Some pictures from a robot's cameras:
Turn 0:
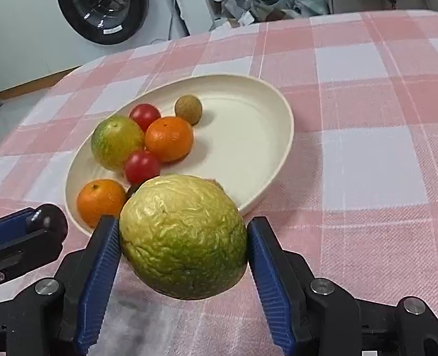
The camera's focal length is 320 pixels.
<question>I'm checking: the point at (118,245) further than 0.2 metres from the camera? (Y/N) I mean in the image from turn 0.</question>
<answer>N</answer>
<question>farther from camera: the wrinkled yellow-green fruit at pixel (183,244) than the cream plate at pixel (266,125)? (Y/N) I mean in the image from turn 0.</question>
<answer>N</answer>
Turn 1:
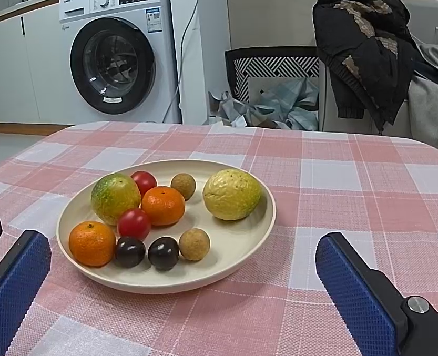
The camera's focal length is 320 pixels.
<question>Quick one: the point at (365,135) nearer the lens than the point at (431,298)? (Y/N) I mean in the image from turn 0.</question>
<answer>N</answer>
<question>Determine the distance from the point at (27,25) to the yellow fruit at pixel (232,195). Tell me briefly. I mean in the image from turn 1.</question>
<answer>Around 1.94 metres, point to point.</answer>
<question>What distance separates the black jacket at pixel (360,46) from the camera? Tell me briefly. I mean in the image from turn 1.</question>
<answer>Depth: 0.88 metres.</answer>
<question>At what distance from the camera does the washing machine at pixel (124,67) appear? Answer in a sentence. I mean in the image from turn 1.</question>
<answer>Its depth is about 1.52 metres.</answer>
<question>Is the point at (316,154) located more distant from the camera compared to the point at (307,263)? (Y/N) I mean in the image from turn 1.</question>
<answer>Y</answer>
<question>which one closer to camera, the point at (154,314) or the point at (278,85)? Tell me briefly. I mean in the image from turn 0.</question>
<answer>Going with the point at (154,314).</answer>
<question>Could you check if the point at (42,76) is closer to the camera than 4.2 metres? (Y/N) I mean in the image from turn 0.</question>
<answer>Y</answer>
